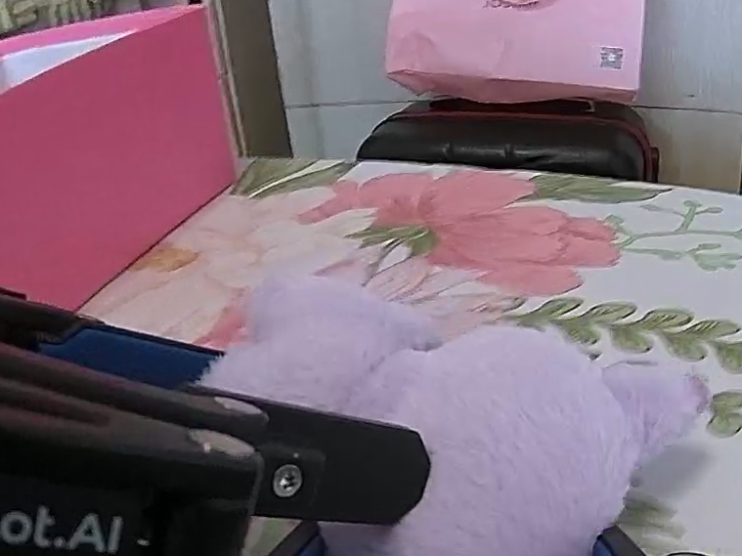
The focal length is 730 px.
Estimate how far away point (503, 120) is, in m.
0.852
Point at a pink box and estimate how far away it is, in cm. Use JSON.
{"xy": [34, 164], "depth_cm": 26.5}
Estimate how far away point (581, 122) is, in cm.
83.3
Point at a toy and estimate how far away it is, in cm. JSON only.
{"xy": [539, 438], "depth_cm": 13.2}
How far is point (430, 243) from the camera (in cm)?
33.3
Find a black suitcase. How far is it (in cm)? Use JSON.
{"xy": [583, 138], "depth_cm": 81.0}
